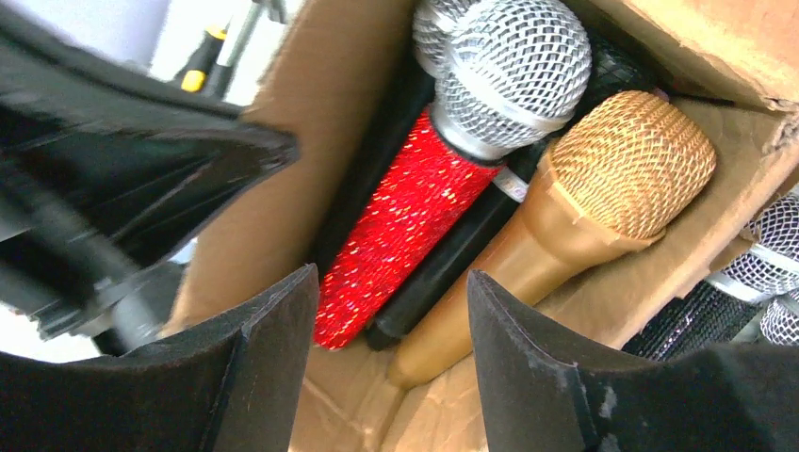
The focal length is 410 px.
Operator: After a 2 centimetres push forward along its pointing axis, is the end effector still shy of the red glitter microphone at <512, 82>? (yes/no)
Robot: yes
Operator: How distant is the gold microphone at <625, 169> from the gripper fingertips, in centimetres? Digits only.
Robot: 8.5
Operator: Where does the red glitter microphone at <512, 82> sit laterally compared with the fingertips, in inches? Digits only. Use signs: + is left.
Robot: -1.5
